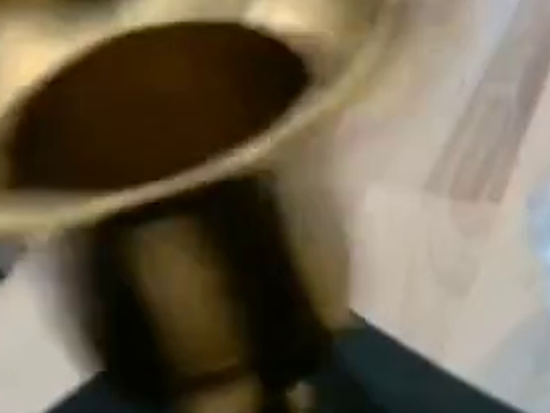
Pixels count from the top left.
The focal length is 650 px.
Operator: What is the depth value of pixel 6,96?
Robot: It's about 9.1 centimeters away.
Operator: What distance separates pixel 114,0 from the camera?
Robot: Depth: 9.5 centimeters.
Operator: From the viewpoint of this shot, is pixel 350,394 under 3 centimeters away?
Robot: no
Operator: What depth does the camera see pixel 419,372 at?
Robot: 7.4 centimeters from the camera.
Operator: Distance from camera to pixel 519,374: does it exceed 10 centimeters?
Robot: yes
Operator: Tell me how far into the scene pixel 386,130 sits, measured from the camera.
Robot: Somewhere near 26.9 centimeters.
